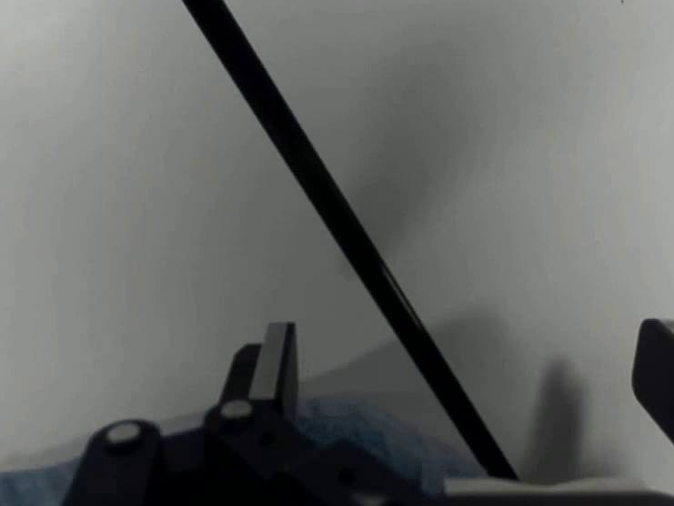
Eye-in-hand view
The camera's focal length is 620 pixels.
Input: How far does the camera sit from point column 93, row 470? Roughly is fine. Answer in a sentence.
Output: Point column 93, row 470 sits 10 cm from the camera.
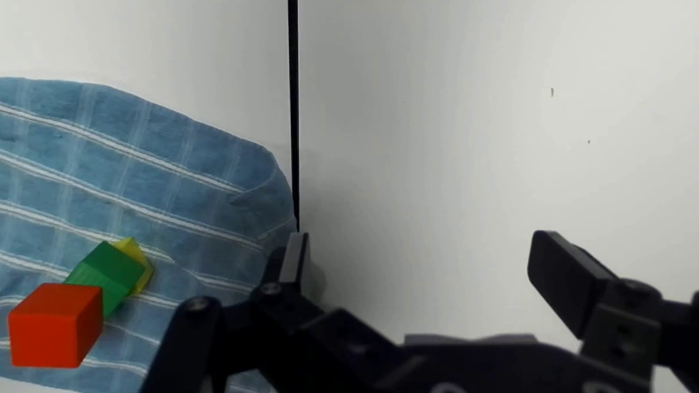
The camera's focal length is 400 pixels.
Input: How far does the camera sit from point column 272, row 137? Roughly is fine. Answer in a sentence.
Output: Point column 272, row 137 sits 44 cm from the camera.
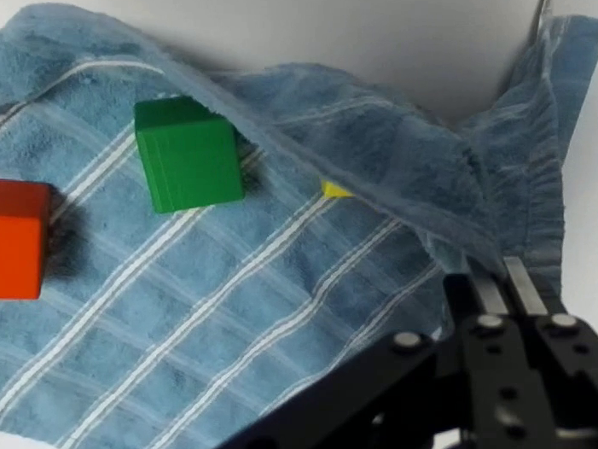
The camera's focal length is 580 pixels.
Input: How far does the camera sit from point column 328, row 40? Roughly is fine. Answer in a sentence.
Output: Point column 328, row 40 sits 36 cm from the camera.
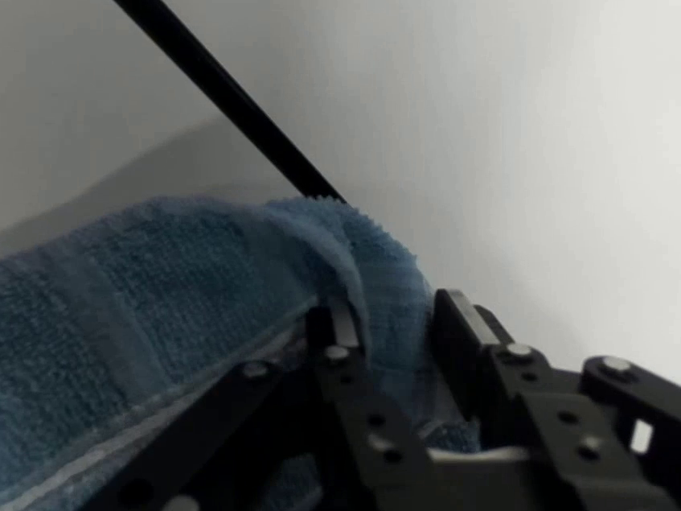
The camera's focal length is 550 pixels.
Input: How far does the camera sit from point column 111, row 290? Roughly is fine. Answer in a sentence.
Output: Point column 111, row 290 sits 14 cm from the camera.
